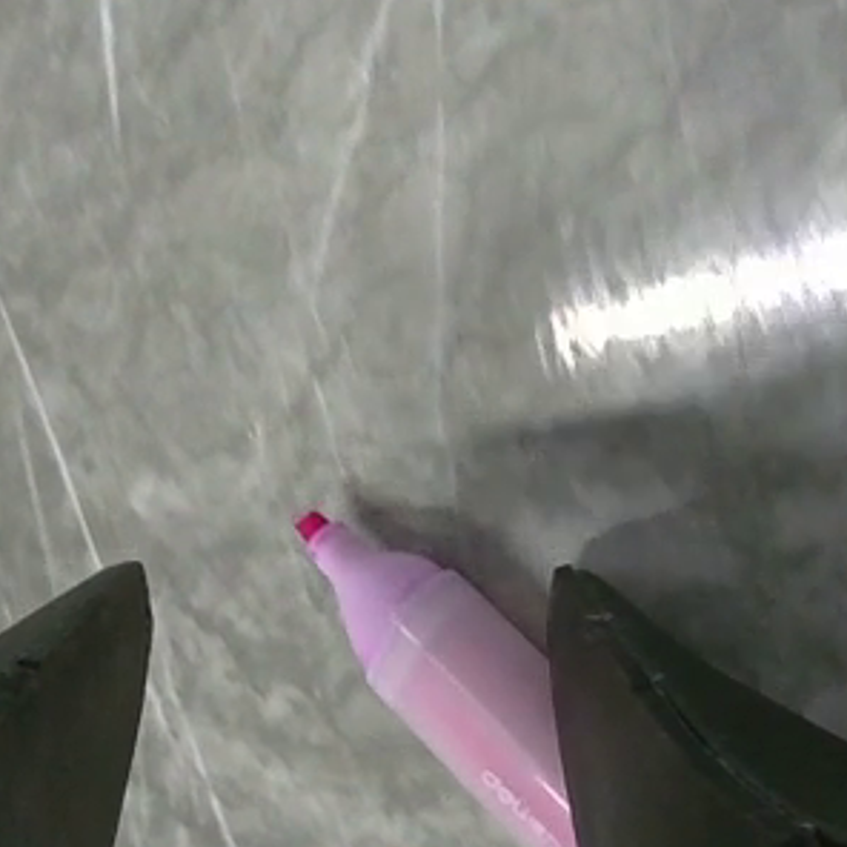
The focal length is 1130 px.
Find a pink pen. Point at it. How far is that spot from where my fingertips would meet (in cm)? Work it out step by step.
Where the fingertips would meet: at (344, 594), depth ≈ 14.9 cm
Pink pen: at (462, 676), depth ≈ 15.1 cm
Forward = object depth − fingertip depth = 15.1 − 14.9 = 0.2 cm
Right of the fingertips ≈ 1.6 cm
Down from the fingertips ≈ 1.1 cm
Straight-line distance = √(forward² + right² + down²) = √(0.2² + 1.6² + 1.1²) = 2.0 cm
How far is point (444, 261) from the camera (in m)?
0.151
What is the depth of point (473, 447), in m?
0.156
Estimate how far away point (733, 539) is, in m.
0.131
